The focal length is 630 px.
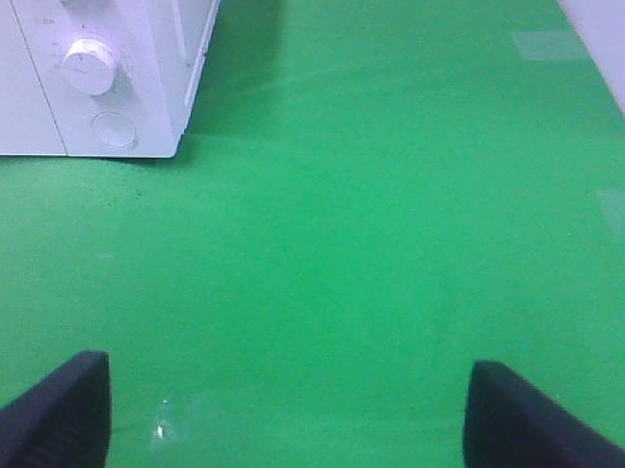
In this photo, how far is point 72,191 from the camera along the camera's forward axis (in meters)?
0.517

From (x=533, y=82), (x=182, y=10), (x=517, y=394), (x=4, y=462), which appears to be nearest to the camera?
(x=4, y=462)

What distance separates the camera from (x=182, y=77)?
0.534 metres

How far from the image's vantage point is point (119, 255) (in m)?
0.473

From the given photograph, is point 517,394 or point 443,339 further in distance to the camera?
point 443,339

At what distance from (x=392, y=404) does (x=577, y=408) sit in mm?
114

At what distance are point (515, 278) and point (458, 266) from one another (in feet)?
0.133

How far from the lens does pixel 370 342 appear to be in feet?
1.399

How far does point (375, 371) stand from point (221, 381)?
0.328ft

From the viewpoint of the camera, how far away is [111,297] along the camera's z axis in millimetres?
448

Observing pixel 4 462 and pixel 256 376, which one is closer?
pixel 4 462

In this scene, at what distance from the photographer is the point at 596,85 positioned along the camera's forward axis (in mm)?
627

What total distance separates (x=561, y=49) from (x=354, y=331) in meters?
0.419

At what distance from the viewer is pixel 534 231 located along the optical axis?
49.7 centimetres

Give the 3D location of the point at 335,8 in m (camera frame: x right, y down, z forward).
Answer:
(0.026, -0.257, 0.721)

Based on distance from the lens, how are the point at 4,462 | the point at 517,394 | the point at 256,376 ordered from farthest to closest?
the point at 256,376 > the point at 517,394 > the point at 4,462

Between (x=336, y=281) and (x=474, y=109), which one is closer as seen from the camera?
(x=336, y=281)

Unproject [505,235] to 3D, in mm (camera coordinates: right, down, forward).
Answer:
(149, 1, 493)

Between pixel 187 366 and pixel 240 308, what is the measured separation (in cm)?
5.6

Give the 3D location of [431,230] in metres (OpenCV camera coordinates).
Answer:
(0.093, -0.003, 0.496)

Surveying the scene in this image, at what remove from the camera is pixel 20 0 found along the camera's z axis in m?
0.425

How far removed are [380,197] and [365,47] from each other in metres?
0.224

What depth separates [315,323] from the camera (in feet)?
1.429
